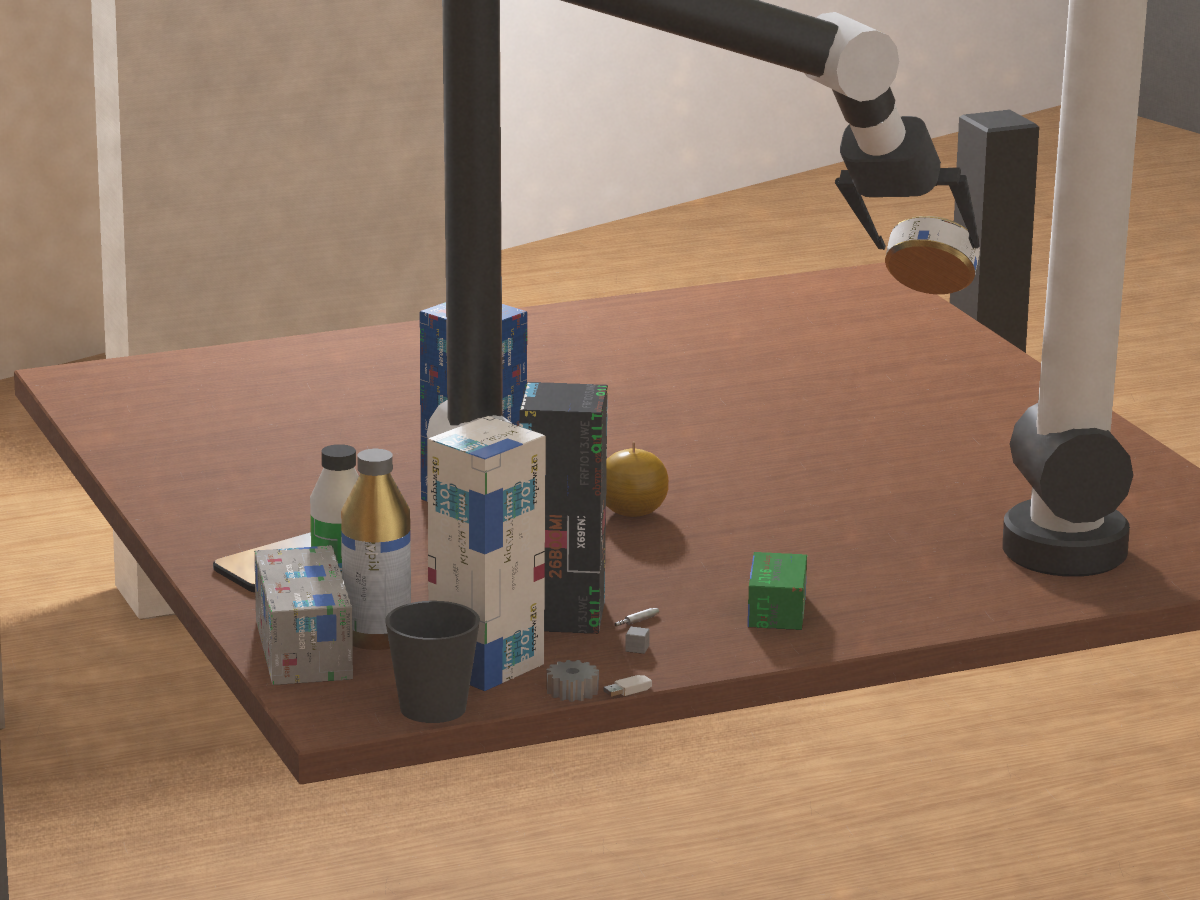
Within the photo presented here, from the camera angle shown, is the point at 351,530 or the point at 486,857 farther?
the point at 486,857

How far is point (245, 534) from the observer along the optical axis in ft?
10.82

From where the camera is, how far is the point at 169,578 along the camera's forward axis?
3203mm

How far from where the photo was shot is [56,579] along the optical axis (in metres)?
4.86

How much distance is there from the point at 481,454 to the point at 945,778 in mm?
1554

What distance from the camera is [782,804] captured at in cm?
426.1

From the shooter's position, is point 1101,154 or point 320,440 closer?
point 1101,154

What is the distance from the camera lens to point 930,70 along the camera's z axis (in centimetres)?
681.2

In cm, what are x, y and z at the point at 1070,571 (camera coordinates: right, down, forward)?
(42.7, 11.0, 322.4)

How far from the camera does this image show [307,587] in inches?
118.82

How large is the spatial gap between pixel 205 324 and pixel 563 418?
5.464ft

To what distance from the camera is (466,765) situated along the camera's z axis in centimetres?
434.7

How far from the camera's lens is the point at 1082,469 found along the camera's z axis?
10.494ft

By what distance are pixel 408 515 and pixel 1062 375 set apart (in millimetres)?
609

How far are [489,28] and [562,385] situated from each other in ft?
1.05

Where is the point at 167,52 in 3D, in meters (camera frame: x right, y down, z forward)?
(-0.544, -0.500, 4.468)

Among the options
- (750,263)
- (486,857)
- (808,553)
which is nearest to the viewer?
(808,553)
